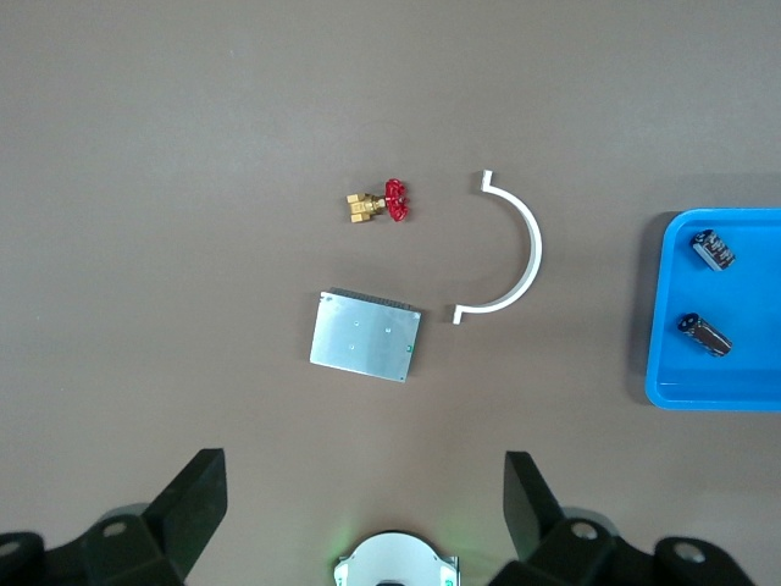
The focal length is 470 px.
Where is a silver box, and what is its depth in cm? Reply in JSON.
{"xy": [364, 332], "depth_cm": 61.3}
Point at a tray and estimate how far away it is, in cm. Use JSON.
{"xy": [738, 298], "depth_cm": 61.3}
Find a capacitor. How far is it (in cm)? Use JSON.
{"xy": [692, 324], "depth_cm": 60.2}
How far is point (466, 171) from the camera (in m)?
0.597
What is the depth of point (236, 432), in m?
0.699
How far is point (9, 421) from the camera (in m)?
0.712
